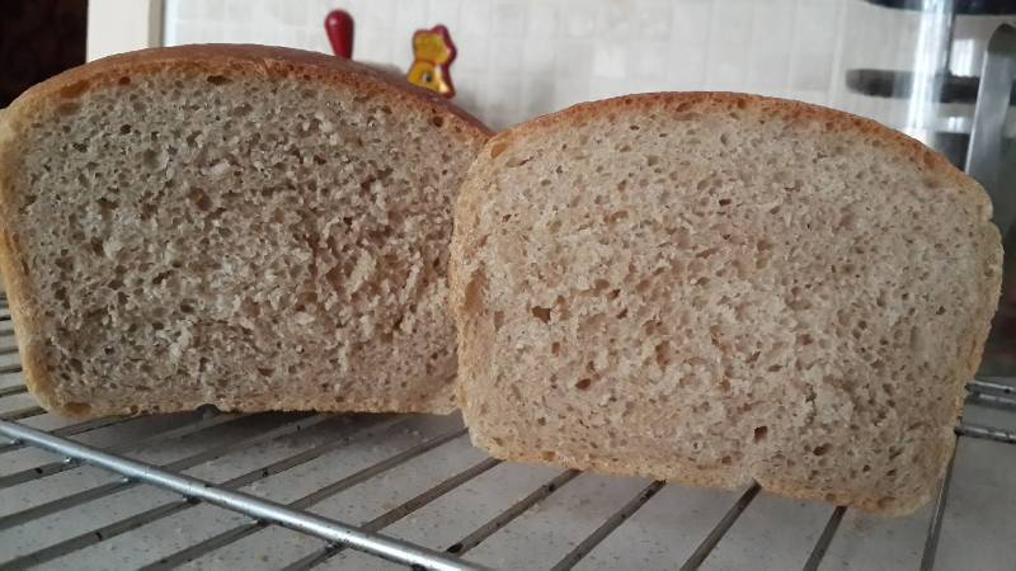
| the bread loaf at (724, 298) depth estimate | 27 cm |
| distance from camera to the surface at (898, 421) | 27 cm |
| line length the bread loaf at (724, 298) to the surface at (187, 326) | 12 cm |
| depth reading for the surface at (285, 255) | 30 cm |
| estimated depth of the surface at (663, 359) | 28 cm |
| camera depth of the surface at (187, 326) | 31 cm |
